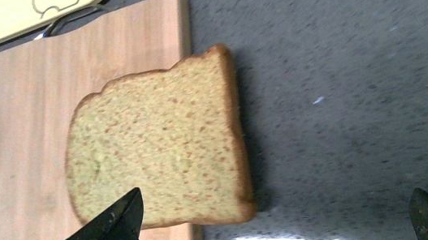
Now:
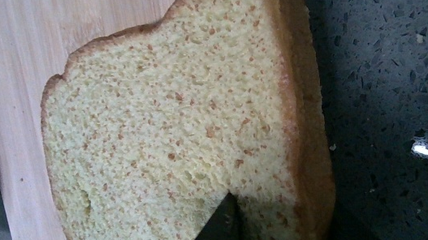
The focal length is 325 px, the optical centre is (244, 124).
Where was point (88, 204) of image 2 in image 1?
[97, 168]
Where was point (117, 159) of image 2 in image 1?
[129, 134]
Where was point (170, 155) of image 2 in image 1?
[163, 128]
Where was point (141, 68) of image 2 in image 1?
[156, 88]
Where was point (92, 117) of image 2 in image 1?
[116, 113]
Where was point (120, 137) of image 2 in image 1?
[135, 122]
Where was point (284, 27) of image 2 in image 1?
[226, 74]
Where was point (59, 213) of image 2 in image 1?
[69, 181]
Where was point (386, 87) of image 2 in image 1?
[266, 107]
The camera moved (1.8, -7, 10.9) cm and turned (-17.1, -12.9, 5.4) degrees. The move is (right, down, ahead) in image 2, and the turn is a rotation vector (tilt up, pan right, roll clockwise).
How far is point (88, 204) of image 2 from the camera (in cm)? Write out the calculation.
Same point in image 1: (97, 168)
Lens distortion: small
Without the rotation = (97, 168) rotated by (17.1, 12.9, -5.4) degrees = (179, 80)
Parallax in y = 80 - 204 = -124 px
Pixels from centre = 80 - 124 = -44 px
Depth = (focal length · move down - pixels from centre · move ahead) / parallax = (325 · (-7) - (-44) · 10.9) / (-124) = (-2275 - (-479.6)) / (-124) = -1795.4 / (-124) = 14.5 cm
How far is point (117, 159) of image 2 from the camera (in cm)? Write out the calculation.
Same point in image 1: (129, 134)
Lens distortion: small
Without the rotation = (129, 134) rotated by (17.1, 12.9, -5.4) degrees = (201, 44)
Parallax in y = 44 - 159 = -115 px
Pixels from centre = 44 - 124 = -80 px
Depth = (focal length · move down - pixels from centre · move ahead) / parallax = (325 · (-7) - (-80) · 10.9) / (-115) = (-2275 - (-872)) / (-115) = -1403 / (-115) = 12.2 cm
